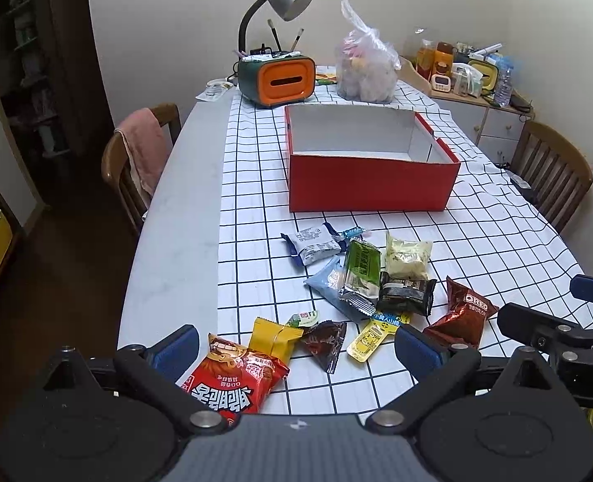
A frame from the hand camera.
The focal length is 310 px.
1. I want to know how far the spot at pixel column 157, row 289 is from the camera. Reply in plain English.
The camera's distance to the spot at pixel column 157, row 289 comes out to 39.4 cm.
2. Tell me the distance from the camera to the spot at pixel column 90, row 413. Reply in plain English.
The spot at pixel column 90, row 413 has a depth from the camera of 5.0 cm.
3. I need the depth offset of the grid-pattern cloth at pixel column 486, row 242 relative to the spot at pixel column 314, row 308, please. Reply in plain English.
The additional distance from the camera to the grid-pattern cloth at pixel column 486, row 242, beyond the spot at pixel column 314, row 308, is 8.5 cm.
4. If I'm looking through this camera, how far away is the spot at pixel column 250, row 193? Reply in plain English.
The spot at pixel column 250, row 193 is at a depth of 54.1 cm.
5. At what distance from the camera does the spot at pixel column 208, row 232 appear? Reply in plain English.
The camera sees the spot at pixel column 208, row 232 at a depth of 47.2 cm.
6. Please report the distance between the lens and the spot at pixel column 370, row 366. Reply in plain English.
The spot at pixel column 370, row 366 has a depth from the camera of 32.3 cm.
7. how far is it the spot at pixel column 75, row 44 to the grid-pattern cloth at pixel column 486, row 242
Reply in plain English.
The direct distance between the spot at pixel column 75, row 44 and the grid-pattern cloth at pixel column 486, row 242 works out to 294.2 cm.
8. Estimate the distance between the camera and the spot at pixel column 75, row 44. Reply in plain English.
The spot at pixel column 75, row 44 appears at a camera distance of 165.7 cm.
